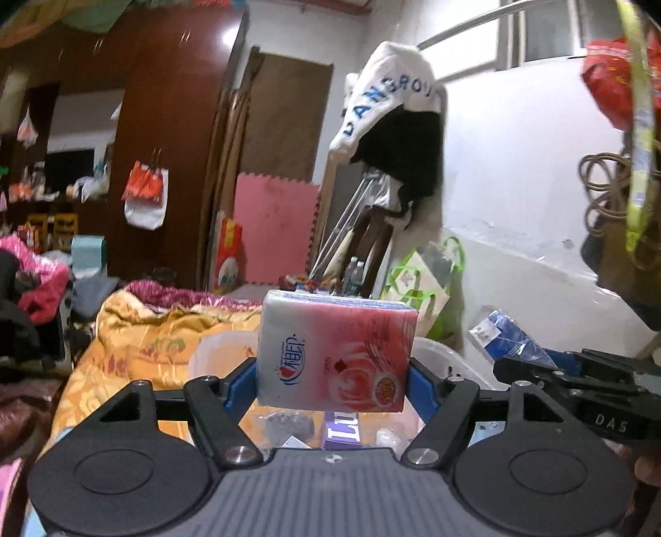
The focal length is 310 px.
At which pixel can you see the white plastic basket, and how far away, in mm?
(437, 355), 357 mm

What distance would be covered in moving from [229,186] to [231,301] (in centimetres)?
152.3

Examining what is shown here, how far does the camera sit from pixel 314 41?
2124mm

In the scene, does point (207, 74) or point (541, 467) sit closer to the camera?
point (541, 467)

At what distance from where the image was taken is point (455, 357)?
0.341 m

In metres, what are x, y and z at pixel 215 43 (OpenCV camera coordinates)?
(-0.829, -1.802, 1.549)

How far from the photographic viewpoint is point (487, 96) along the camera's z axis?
87.7 centimetres

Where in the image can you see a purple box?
[342,433]

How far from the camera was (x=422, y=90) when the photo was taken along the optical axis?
109.6 cm

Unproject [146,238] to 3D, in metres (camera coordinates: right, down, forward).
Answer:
(-1.360, -0.413, 1.963)

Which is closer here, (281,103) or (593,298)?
(593,298)

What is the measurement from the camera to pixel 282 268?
9.021ft

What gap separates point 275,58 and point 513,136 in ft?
7.646

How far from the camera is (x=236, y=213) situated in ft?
8.102

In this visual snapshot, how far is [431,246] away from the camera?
111.3 centimetres

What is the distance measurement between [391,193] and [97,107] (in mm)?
2670

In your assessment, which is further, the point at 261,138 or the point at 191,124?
the point at 261,138

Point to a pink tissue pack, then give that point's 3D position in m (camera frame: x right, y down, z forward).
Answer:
[336, 355], at (0.003, 0.027, 0.136)

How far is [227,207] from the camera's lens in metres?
2.378

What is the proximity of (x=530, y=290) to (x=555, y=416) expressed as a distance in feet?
2.796
